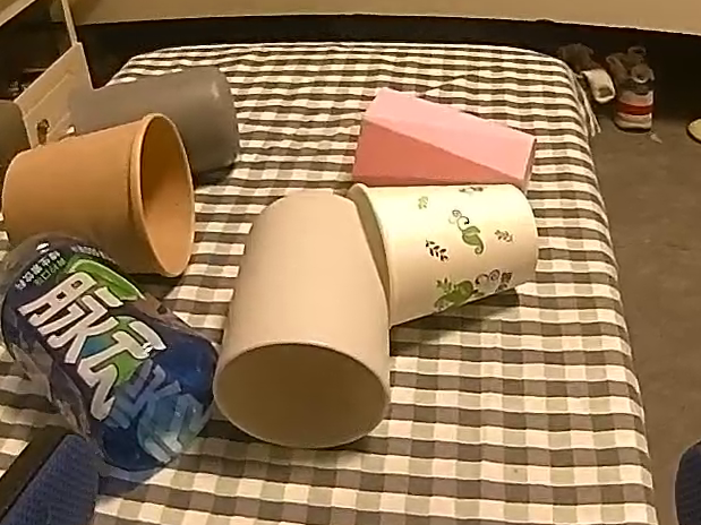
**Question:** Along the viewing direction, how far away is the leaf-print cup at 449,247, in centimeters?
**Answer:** Somewhere near 31.6 centimeters.

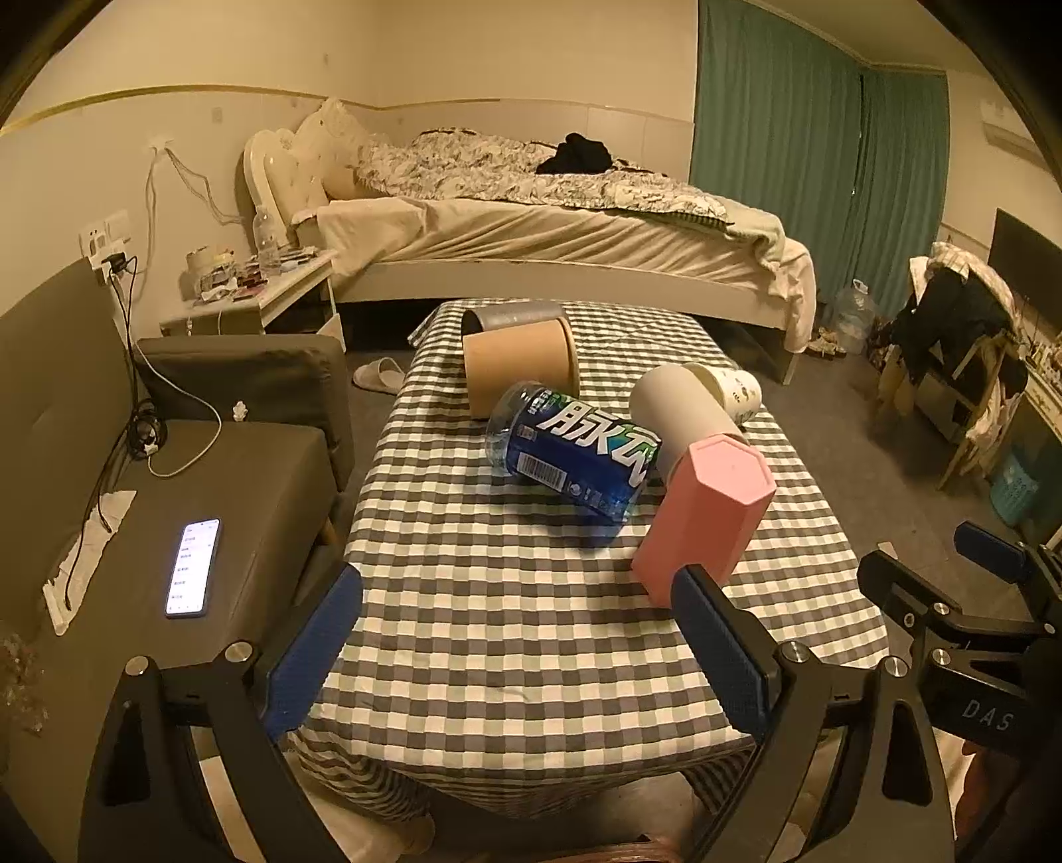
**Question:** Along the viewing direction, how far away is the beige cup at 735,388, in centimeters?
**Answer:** Somewhere near 31.9 centimeters.

